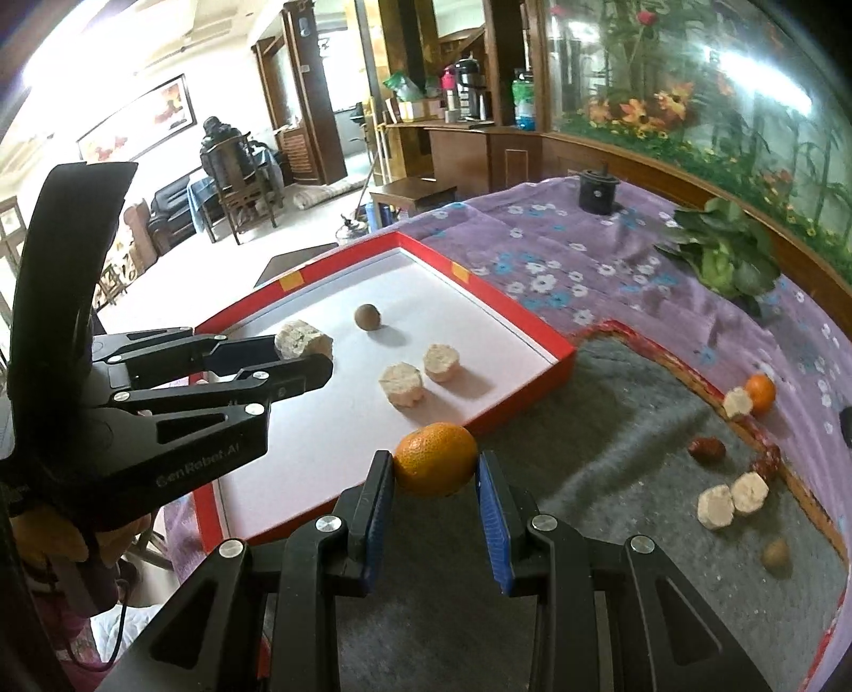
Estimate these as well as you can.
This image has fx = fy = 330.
depth check: moving the orange at (436, 457) to the brown round fruit at (368, 318), does it go closer to the camera or farther from it?
farther
Is the pale cut fruit chunk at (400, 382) narrow enough for gripper fingers that max out at 0.011 metres?
nope
To end up at the orange at (436, 457), does the red-rimmed white tray at (326, 433) have to move farther from the camera or closer to it?
closer
Please state whether the brown round fruit at (368, 318) is down or up from the red-rimmed white tray at (326, 433) in the image frame.
up
